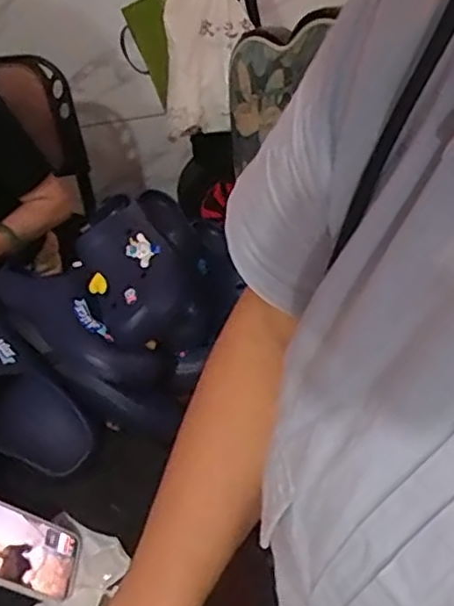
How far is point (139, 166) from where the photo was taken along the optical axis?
6.836ft

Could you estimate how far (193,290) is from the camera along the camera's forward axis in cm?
89.2

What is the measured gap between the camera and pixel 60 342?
882 millimetres

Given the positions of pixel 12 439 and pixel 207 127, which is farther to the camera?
pixel 207 127

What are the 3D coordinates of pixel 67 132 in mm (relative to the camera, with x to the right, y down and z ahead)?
(-372, -398, 1459)

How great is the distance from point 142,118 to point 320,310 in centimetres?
181.6

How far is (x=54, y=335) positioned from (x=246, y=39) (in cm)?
48.3

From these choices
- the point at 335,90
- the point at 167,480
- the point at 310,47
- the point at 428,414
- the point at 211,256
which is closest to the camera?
the point at 428,414

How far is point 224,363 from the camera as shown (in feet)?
1.422

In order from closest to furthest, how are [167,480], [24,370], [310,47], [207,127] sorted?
[167,480], [310,47], [24,370], [207,127]

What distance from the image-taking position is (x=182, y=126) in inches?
48.36

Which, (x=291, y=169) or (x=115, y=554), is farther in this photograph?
(x=115, y=554)

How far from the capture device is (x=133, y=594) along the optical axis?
16.15 inches

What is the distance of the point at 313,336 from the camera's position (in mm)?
255

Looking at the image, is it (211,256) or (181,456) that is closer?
(181,456)

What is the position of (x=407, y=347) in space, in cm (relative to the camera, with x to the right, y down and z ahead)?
(6.0, 1.4, 21.2)

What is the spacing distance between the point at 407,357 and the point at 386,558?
0.066m

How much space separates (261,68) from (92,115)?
109.8 centimetres

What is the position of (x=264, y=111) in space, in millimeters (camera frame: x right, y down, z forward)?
(51, -256, 839)

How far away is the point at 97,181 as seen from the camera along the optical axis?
76.88 inches

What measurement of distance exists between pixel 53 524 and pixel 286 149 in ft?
2.132

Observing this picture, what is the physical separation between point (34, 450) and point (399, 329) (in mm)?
689

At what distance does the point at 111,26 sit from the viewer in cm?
170.5
